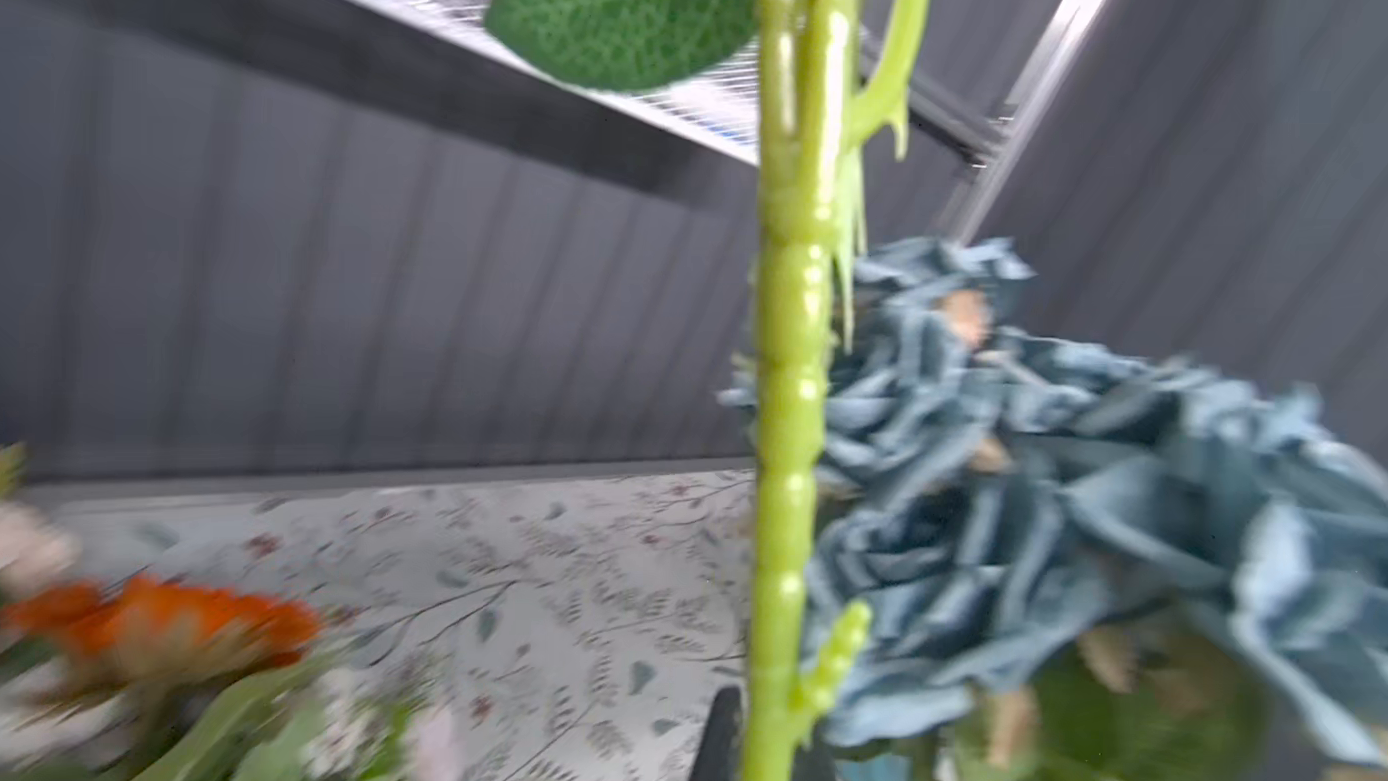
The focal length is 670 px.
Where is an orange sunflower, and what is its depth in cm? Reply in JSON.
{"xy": [165, 632], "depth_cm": 26.3}
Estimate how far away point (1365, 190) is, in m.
0.576
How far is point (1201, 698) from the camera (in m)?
0.159
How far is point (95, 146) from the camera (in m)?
0.364
